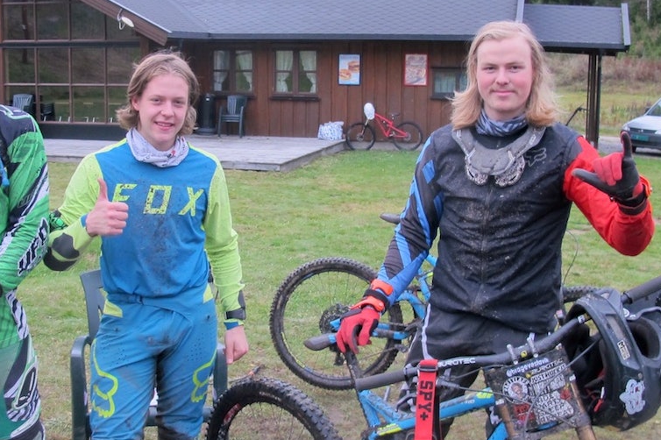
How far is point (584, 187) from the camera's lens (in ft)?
9.24

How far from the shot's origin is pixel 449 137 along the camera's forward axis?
10.2 ft

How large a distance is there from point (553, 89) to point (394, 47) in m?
19.6

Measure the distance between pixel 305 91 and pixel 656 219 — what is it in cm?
1184

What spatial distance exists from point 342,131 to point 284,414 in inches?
747

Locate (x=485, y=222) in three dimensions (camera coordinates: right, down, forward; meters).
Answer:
(0.48, 0.01, 3.00)

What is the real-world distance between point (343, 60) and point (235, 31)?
261 centimetres

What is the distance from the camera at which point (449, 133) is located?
3.13 metres

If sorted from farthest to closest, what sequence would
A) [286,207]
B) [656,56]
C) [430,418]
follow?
[656,56], [286,207], [430,418]

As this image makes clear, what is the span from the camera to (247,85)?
23122 mm

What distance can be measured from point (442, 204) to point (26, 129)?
4.64 feet

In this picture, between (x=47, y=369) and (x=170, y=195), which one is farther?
(x=47, y=369)

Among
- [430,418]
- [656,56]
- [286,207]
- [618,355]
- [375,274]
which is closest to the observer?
[618,355]

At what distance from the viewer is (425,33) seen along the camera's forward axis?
21168mm

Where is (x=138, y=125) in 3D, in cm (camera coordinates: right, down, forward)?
(-67, -33, 329)

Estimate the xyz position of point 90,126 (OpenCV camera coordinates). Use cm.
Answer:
(-558, -217, 2188)

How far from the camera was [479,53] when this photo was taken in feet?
9.80

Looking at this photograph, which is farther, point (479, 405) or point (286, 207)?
point (286, 207)

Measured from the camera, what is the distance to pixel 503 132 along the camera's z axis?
9.82 ft

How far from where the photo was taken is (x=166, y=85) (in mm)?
3181

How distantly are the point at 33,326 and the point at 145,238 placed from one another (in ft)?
11.8

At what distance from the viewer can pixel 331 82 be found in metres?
22.6

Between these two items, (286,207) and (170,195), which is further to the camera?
(286,207)
